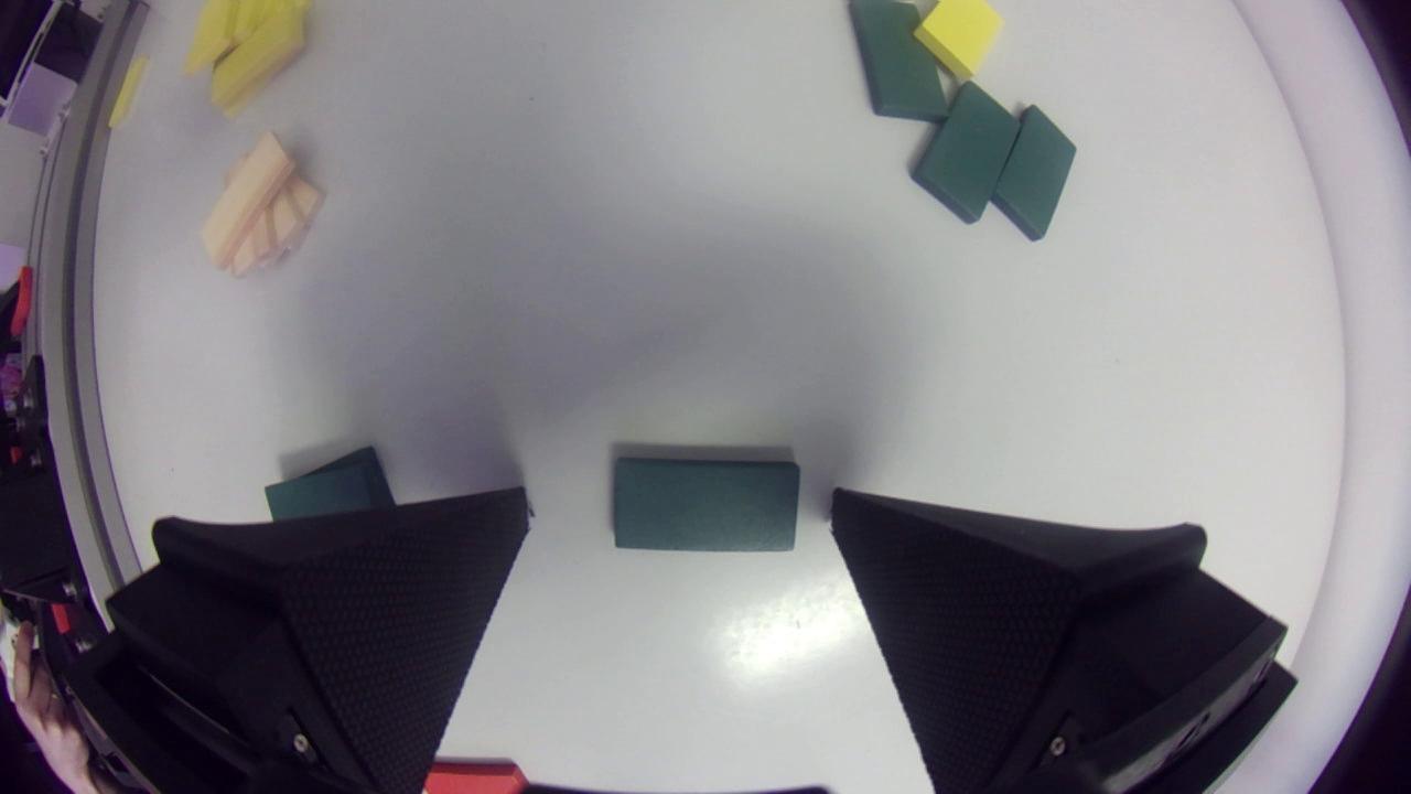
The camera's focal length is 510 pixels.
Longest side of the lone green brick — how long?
Somewhere around 4.3 centimeters.
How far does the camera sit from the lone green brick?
It's about 11.3 centimeters away.
